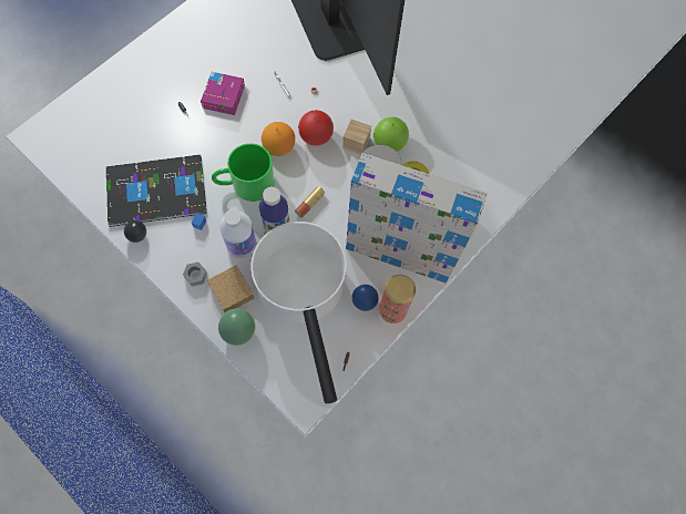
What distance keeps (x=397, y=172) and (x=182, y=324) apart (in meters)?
1.031

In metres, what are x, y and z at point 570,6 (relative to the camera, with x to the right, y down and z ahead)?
(0.524, -0.578, 1.522)

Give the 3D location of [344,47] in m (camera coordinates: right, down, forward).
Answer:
(0.003, -0.463, 1.452)

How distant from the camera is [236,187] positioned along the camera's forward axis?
1291mm

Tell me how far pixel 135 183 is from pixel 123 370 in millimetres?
689

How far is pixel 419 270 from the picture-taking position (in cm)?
125.9

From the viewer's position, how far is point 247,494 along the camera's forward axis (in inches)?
66.64

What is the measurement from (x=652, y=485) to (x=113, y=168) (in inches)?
60.64

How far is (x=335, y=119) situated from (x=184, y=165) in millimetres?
329

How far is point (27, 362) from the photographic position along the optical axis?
1.170 m

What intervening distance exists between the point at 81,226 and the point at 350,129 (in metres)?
1.015

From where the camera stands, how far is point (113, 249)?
1.925 meters

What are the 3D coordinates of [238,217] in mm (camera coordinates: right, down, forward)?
(-185, -70, 1168)

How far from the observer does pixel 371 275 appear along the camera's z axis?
127.2 centimetres

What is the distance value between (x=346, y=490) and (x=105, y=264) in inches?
36.65

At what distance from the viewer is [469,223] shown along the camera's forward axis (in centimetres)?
101.4

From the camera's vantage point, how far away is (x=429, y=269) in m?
1.237

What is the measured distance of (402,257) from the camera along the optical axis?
1.228 meters
